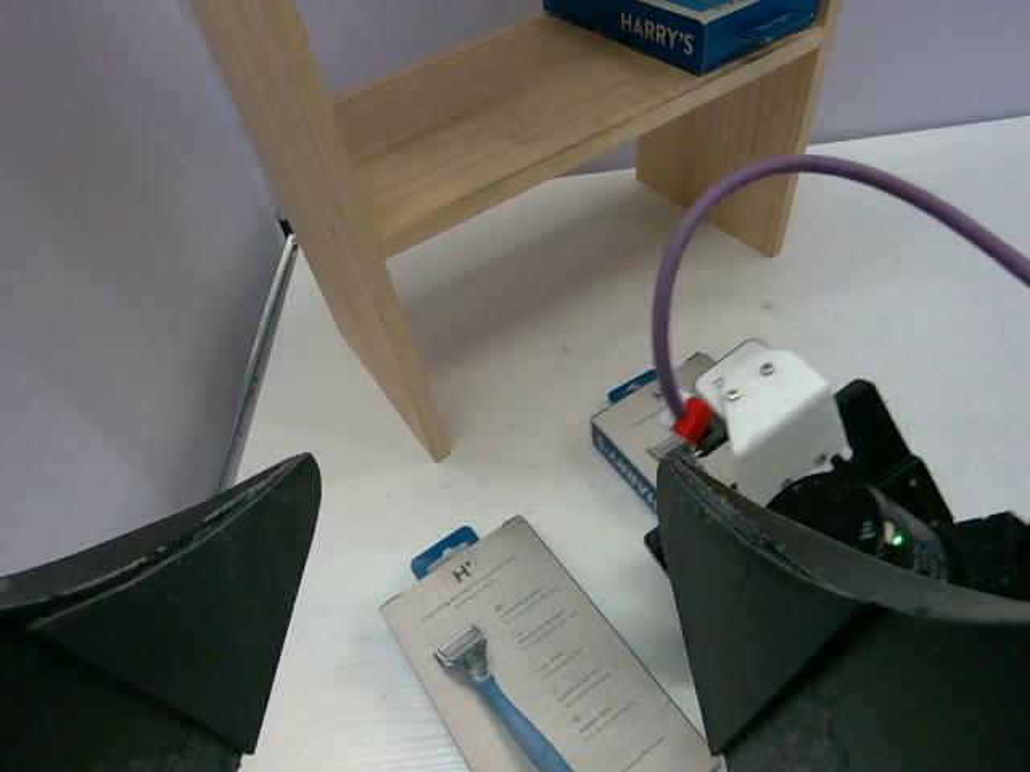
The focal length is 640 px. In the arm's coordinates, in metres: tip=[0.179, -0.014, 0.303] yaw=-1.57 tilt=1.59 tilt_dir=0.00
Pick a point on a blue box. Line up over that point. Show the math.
Blue box: at (696, 36)
Where the gripper would land: (563, 727)
Error right in the picture ~ 0.114 m
Error up in the picture ~ 0.368 m
Picture right, in the arm's axes = (cos(yaw), sin(yaw)) = (cos(-1.57), sin(-1.57)) = (0.001, -1.000)
Picture up, in the arm's axes = (-sin(yaw), cos(yaw)) = (1.000, 0.001)
Move = error right * picture right + error up * picture up = 0.114 * (0.001, -1.000) + 0.368 * (1.000, 0.001) = (0.368, -0.114) m
Target = tip + move = (0.179, -0.014) + (0.368, -0.114) = (0.547, -0.128) m
Length of the move = sqrt(0.368**2 + (-0.114)**2) = 0.385 m
Already lined up (within 0.02 m)? 0.385 >= 0.02, so no
